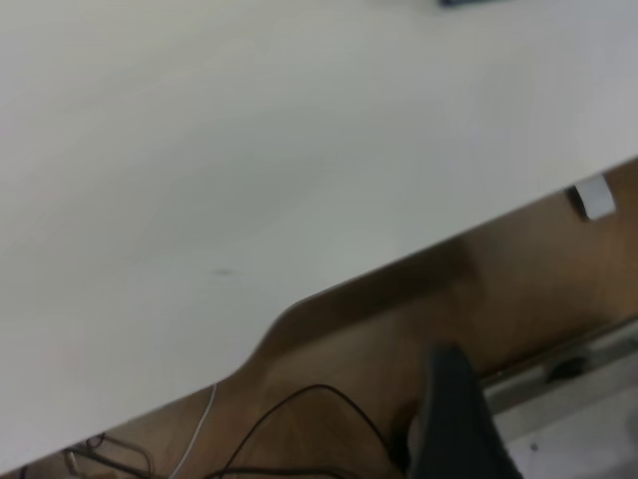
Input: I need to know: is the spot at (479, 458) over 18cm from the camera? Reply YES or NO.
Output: NO.
